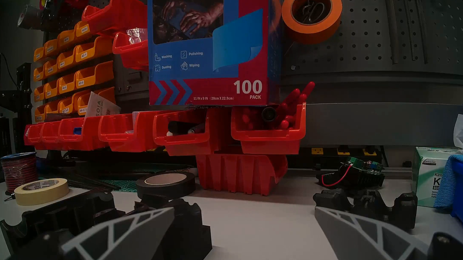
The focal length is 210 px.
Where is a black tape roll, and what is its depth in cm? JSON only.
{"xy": [175, 184], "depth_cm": 35.7}
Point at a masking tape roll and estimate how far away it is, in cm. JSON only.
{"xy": [319, 31], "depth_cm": 34.9}
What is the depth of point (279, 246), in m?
0.213
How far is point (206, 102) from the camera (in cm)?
28.5
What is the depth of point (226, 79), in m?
0.270
